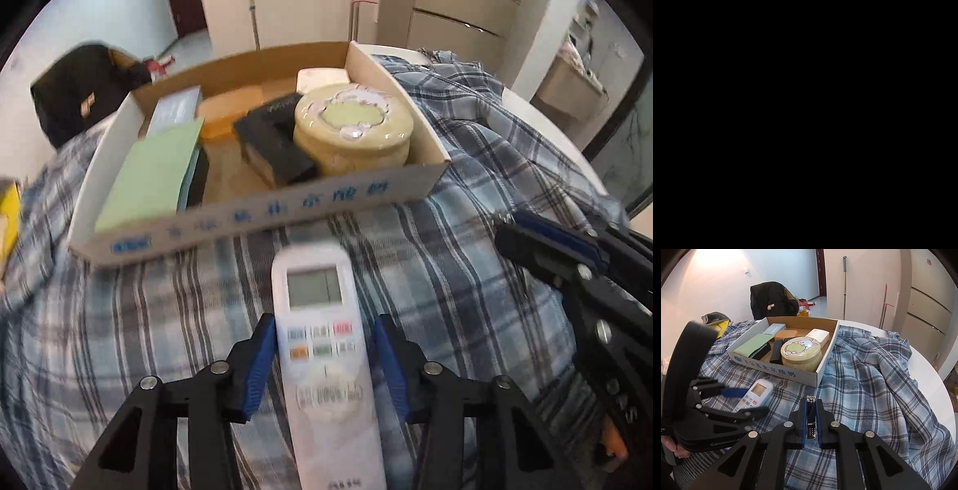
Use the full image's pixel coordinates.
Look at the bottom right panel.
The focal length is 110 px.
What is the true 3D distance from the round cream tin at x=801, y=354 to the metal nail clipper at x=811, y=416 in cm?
9.8 cm
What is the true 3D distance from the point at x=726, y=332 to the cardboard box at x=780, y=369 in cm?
42.3 cm
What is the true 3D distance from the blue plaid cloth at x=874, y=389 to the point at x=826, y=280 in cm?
155.9 cm
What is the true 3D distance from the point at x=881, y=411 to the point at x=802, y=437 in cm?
13.6 cm
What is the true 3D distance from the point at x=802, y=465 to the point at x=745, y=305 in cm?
217.4 cm
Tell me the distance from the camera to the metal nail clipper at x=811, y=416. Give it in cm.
10.9 cm
